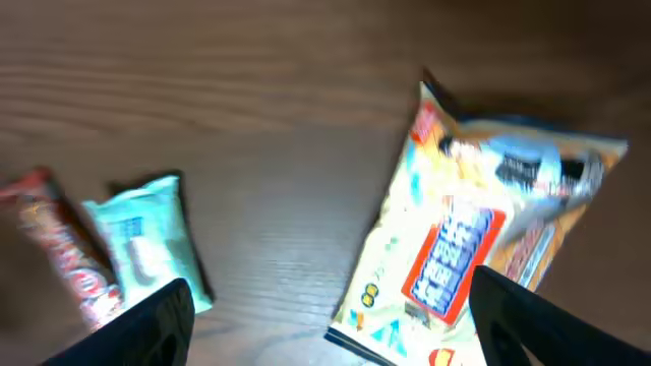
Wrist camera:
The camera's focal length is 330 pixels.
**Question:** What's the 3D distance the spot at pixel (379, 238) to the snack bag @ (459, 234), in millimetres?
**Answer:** The distance is about 57 mm.

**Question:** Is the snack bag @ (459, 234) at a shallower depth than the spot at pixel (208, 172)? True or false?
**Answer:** true

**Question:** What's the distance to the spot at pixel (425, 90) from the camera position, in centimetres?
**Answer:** 23.6 cm or so.

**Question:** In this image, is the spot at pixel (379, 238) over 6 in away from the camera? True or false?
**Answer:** true

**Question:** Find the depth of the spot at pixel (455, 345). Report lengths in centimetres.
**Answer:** The depth is 21.0 cm.

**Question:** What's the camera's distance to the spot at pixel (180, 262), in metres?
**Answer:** Looks like 0.286 m.

